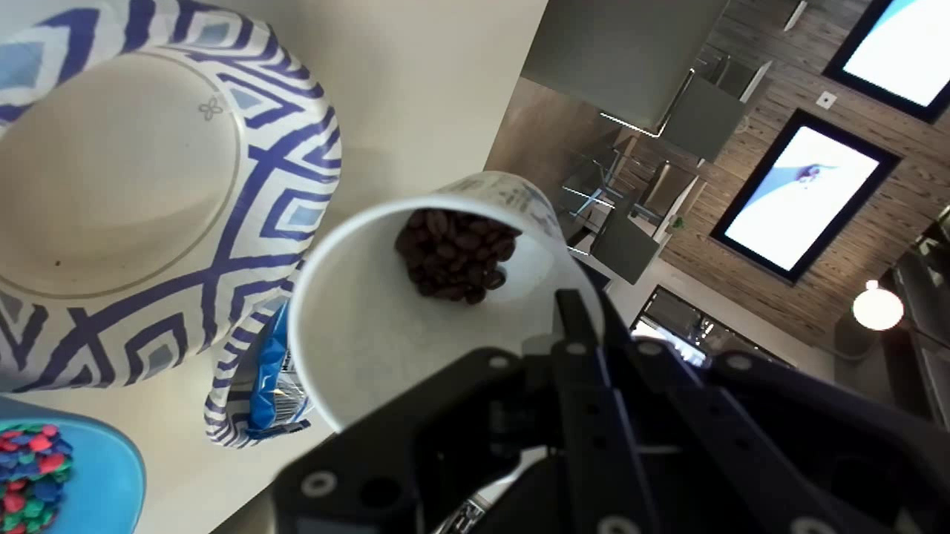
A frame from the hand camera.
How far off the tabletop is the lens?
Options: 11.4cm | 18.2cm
18.2cm
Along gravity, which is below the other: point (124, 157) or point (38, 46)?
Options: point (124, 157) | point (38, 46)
point (124, 157)
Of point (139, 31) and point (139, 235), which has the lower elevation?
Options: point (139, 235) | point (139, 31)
point (139, 235)
